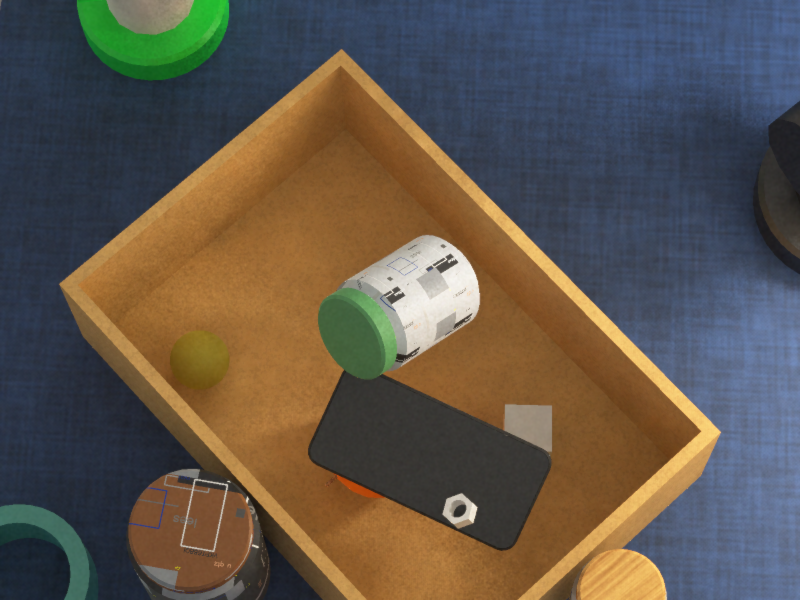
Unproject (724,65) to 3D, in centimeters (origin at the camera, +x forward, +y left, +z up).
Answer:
(179.0, -24.7, 17.8)

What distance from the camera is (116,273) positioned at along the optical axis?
5.415ft

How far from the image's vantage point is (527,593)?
5.061 feet

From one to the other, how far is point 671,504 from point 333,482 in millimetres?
242

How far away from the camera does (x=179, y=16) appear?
1.757m

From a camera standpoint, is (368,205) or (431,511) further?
(368,205)

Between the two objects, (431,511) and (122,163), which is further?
(122,163)

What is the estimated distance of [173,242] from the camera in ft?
5.535

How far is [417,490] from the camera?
5.267ft

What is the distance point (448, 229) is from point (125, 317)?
0.246 metres

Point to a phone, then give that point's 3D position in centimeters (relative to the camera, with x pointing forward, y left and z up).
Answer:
(429,456), at (160.4, -2.0, -10.7)

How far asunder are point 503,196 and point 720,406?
22.5cm

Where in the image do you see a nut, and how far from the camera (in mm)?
(452, 507), 1597 mm

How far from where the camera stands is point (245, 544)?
1.532 metres

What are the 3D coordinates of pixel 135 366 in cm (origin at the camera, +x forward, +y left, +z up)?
(159.4, 17.9, -4.5)

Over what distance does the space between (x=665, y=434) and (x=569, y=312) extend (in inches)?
4.40

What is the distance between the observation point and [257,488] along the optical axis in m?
1.566

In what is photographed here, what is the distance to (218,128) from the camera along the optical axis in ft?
5.832
